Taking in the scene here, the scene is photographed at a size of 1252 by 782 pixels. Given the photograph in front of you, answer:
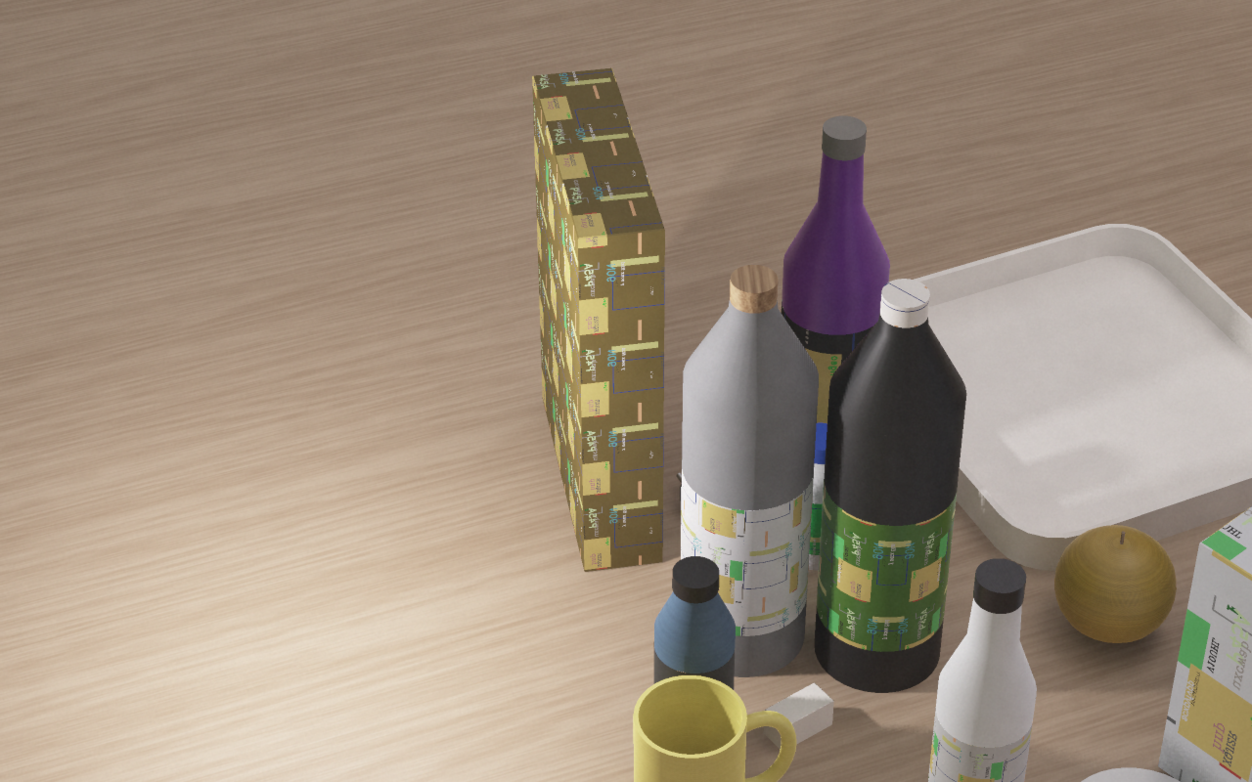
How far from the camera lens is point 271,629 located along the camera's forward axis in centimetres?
181.9

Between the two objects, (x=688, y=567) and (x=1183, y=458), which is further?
(x=1183, y=458)

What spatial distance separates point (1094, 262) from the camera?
7.046 ft

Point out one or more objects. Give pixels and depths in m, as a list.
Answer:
- mug (700, 728): 1.666 m
- box (601, 317): 1.719 m

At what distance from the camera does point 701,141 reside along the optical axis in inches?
90.39

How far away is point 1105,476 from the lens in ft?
6.359

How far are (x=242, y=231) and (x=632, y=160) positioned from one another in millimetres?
558

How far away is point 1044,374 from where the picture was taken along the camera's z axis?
2.033m

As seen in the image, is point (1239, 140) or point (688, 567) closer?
point (688, 567)

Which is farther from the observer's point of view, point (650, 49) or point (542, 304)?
point (650, 49)

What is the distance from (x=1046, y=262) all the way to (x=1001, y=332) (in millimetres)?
93

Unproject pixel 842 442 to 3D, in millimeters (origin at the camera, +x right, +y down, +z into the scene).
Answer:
(139, 33, 1651)

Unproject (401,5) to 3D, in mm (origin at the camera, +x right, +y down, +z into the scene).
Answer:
(-216, -371, 2479)

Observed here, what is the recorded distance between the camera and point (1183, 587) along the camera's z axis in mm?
1848

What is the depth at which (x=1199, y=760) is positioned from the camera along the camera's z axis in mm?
1678

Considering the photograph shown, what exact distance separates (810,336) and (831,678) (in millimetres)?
246

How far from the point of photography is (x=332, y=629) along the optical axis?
71.61 inches

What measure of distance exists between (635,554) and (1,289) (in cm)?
62.2
